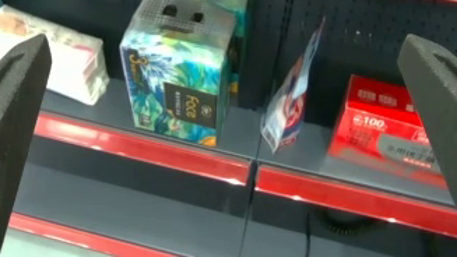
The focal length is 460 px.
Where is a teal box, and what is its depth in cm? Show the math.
Location: (173, 46)
Opposite edges: (120, 51), (228, 79)
Span in the image = √((228 - 120)² + (79 - 51)²) = 112 px
Physical span ≈ 14.1 cm
Distance = focal length × physical span / span in the image = 460 × 14.1 / 112 = 57.9 cm
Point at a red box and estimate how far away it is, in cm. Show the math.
Location: (379, 130)
Opposite edges: (384, 160), (398, 86)
Span in the image = √((398 - 384)² + (160 - 86)²) = 75 px
Physical span ≈ 10.7 cm
Distance = focal length × physical span / span in the image = 460 × 10.7 / 75 = 65.6 cm
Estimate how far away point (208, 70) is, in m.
0.555
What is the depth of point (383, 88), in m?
0.617
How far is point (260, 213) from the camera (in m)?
1.010
